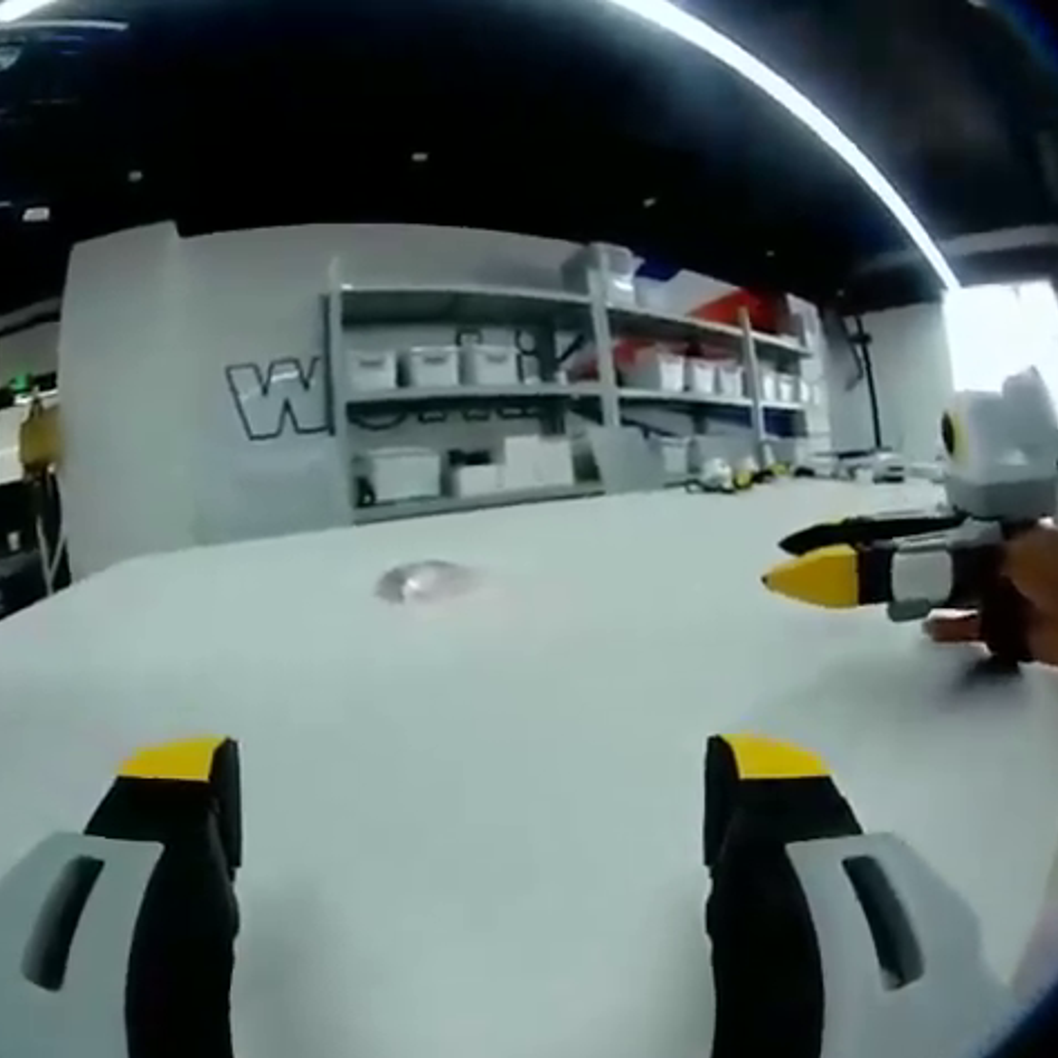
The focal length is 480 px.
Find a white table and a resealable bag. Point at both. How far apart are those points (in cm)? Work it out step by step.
White table: at (486, 694), depth ≈ 23.5 cm
Resealable bag: at (428, 582), depth ≈ 44.7 cm
Gap in the image plane ≈ 6.1 cm
Depth gap = 44.7 - 23.5 = 21.2 cm
Straight-line distance = sqrt(gap in the image plane^2 + depth gap^2) = sqrt(6.1^2 + 21.2^2) = 22.1 cm
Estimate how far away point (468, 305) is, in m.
2.603
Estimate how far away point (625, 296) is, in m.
2.852
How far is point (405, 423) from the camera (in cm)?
287.5
